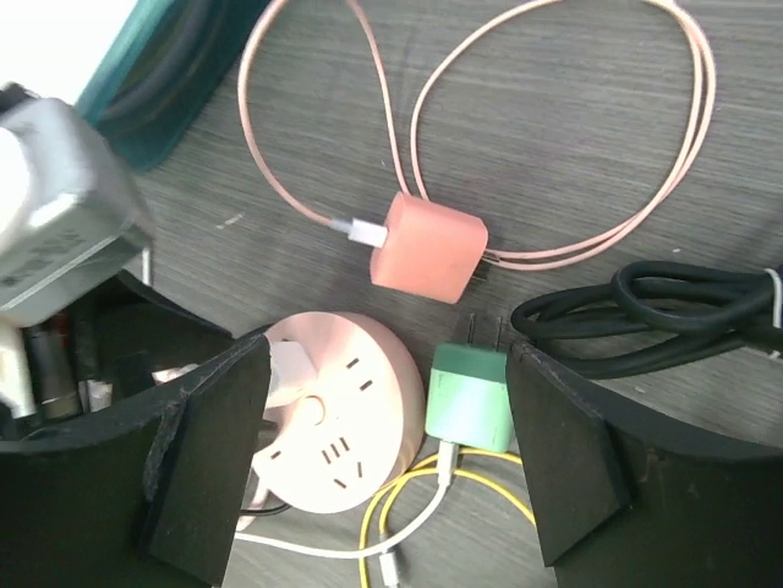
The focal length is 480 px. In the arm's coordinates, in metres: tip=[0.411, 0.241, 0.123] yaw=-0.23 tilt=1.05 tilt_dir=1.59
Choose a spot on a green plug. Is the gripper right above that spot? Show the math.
Green plug: at (471, 396)
Spot straight below the gripper: (454, 352)
Offset right in the image ~ 0.007 m
Offset up in the image ~ -0.019 m
Image right, in the arm's axes = (cos(yaw), sin(yaw)) = (cos(-0.23), sin(-0.23)) = (0.974, -0.228)
Image up, in the arm's axes = (-sin(yaw), cos(yaw)) = (0.228, 0.974)
Move = offset right * image right + offset up * image up = 0.007 * (0.974, -0.228) + (-0.019) * (0.228, 0.974) = (0.002, -0.020) m
New position = tip + move = (0.411, 0.241) + (0.002, -0.020) = (0.413, 0.221) m
Length of the move = sqrt(0.002**2 + (-0.020)**2) = 0.02010 m
Lined up (within 0.02 m)? 0.02010 >= 0.02, so no
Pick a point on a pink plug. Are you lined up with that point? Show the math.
Pink plug: at (428, 244)
Spot straight below the gripper: (454, 352)
Offset right in the image ~ -0.007 m
Offset up in the image ~ 0.049 m
Image right, in the arm's axes = (cos(yaw), sin(yaw)) = (cos(-0.23), sin(-0.23)) = (0.974, -0.228)
Image up, in the arm's axes = (-sin(yaw), cos(yaw)) = (0.228, 0.974)
Move = offset right * image right + offset up * image up = -0.007 * (0.974, -0.228) + 0.049 * (0.228, 0.974) = (0.004, 0.049) m
New position = tip + move = (0.411, 0.241) + (0.004, 0.049) = (0.415, 0.290) m
Length of the move = sqrt(0.004**2 + 0.049**2) = 0.049 m
Lined up (within 0.02 m)? 0.049 >= 0.02, so no
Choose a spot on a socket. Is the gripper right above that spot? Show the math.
Socket: at (355, 429)
Spot straight below the gripper: (454, 352)
Offset right in the image ~ -0.049 m
Offset up in the image ~ -0.037 m
Image right, in the arm's axes = (cos(yaw), sin(yaw)) = (cos(-0.23), sin(-0.23)) = (0.974, -0.228)
Image up, in the arm's axes = (-sin(yaw), cos(yaw)) = (0.228, 0.974)
Move = offset right * image right + offset up * image up = -0.049 * (0.974, -0.228) + (-0.037) * (0.228, 0.974) = (-0.056, -0.025) m
New position = tip + move = (0.411, 0.241) + (-0.056, -0.025) = (0.355, 0.216) m
Length of the move = sqrt((-0.056)**2 + (-0.025)**2) = 0.061 m
Lined up (within 0.02 m)? 0.061 >= 0.02, so no
